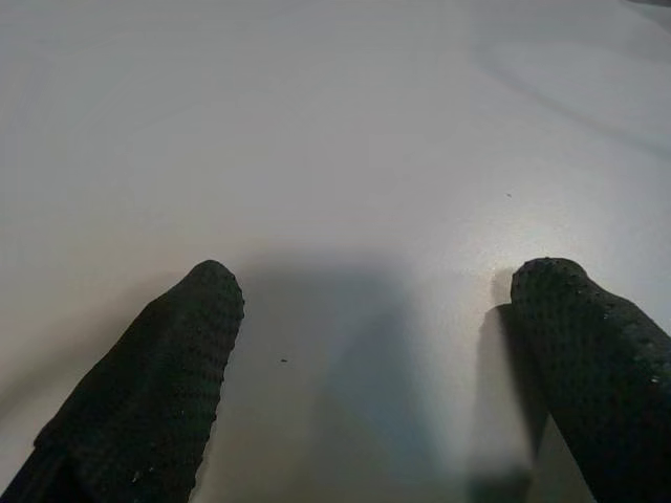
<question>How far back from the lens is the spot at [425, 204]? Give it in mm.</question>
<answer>124 millimetres</answer>
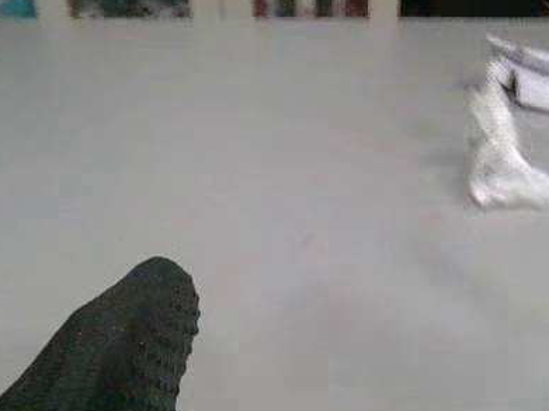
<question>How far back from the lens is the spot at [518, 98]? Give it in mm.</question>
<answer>461 millimetres</answer>
